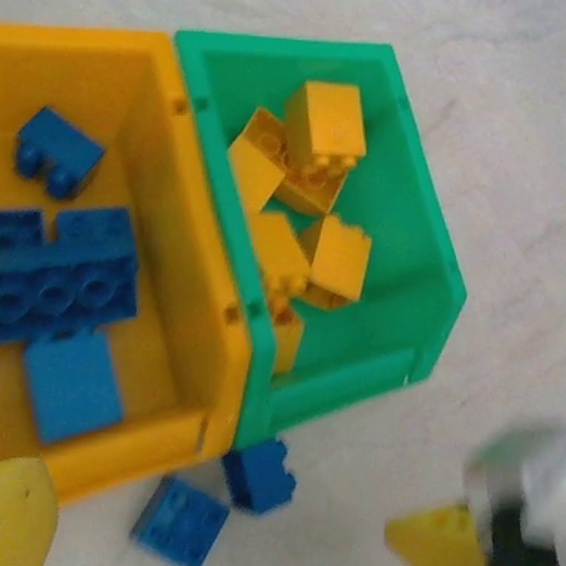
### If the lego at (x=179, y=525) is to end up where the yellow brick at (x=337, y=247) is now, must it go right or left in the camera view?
Right.

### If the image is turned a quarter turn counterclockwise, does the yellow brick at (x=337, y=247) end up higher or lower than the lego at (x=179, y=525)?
Higher.

